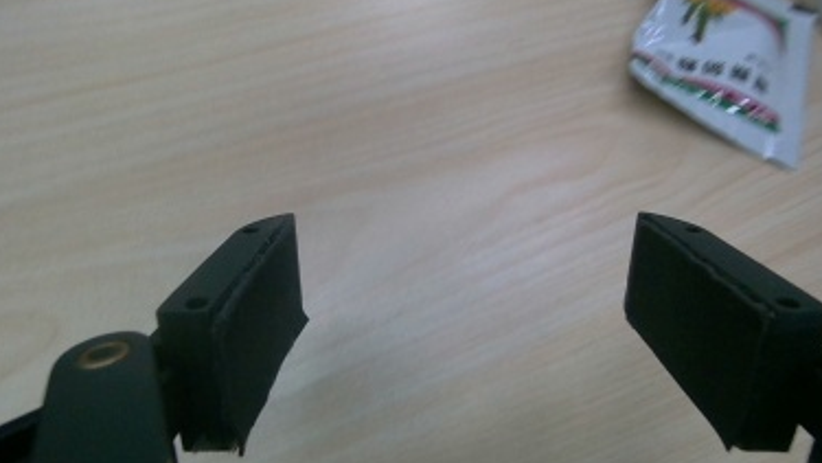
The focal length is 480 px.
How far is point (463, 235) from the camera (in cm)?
15.3
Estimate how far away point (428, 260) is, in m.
0.149
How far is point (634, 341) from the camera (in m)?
0.144
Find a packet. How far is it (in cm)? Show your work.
Pixel: (724, 69)
Opposite edges: (648, 14), (803, 92)
Size in the image = √((803 − 648)² + (92 − 14)²) = 174 px
Physical size ≈ 6.8 cm
Distance from the camera = focal length × physical size ÷ size in the image = 480 × 6.8 ÷ 174 = 18.8 cm
